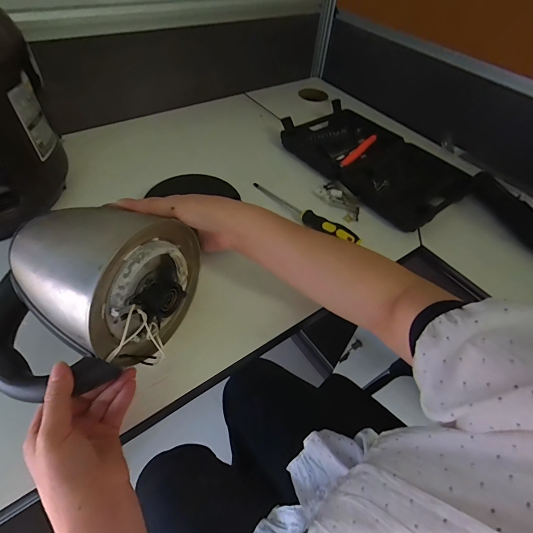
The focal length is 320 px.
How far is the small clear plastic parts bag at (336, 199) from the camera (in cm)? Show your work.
Edge pixels: (317, 188), (357, 221)
Real size: about 9.1 cm
Size in pixels = sqrt((357 - 317)^2 + (221 - 188)^2) = 52 px
Depth = focal length * real size / size in pixels = 320 * 9.1 / 52 = 56.0 cm
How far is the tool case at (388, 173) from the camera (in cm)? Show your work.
Edge pixels: (282, 118), (443, 210)
Real size: about 36.8 cm
Size in pixels = sqrt((443 - 282)^2 + (210 - 118)^2) = 185 px
Depth = focal length * real size / size in pixels = 320 * 36.8 / 185 = 63.7 cm
